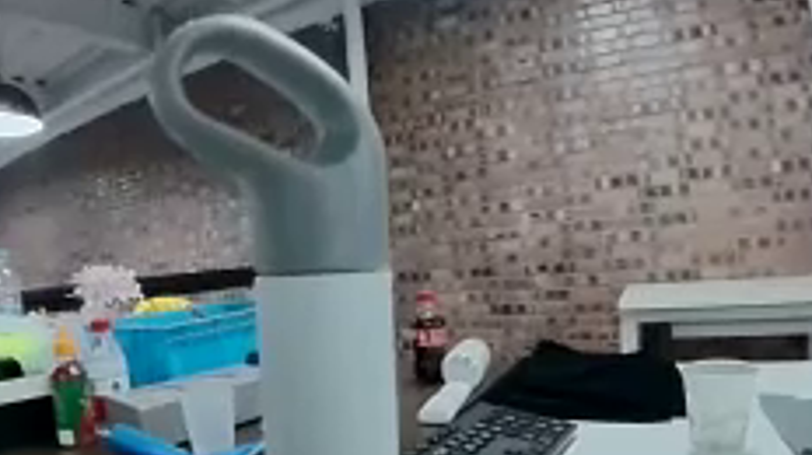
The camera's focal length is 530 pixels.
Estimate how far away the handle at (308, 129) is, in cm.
8.7
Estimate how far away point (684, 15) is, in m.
1.913
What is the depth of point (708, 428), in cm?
44.6
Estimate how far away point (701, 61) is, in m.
1.900
